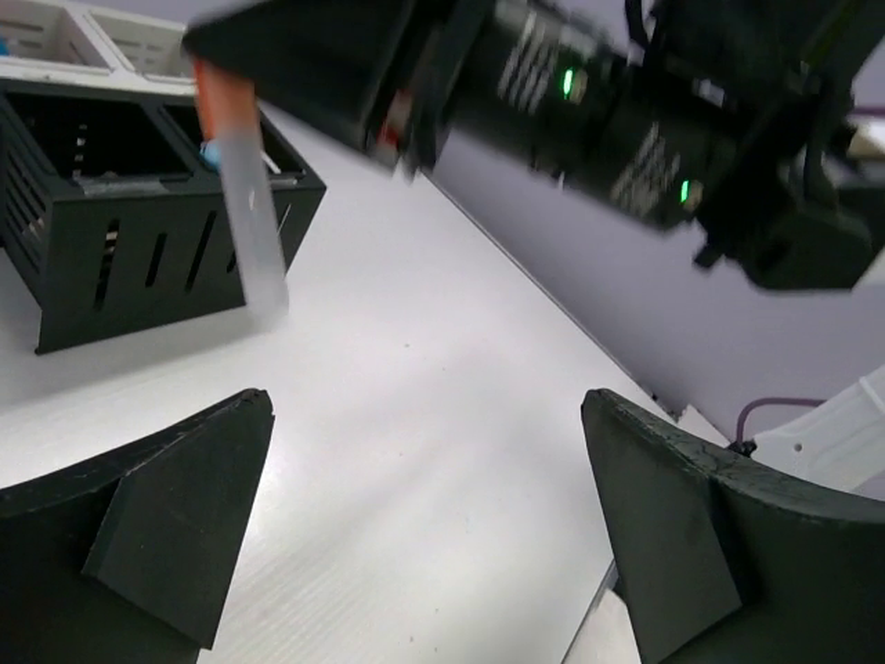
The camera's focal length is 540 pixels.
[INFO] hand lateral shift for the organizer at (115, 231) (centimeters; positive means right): -18.5
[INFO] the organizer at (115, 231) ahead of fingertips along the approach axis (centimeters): 16.3
